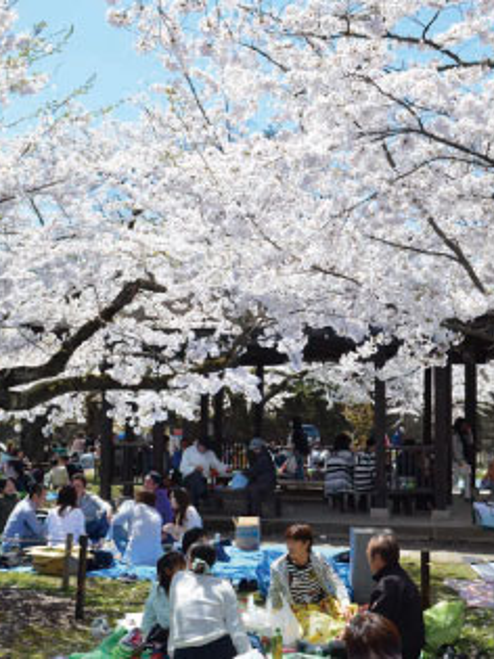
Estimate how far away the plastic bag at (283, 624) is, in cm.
789.8
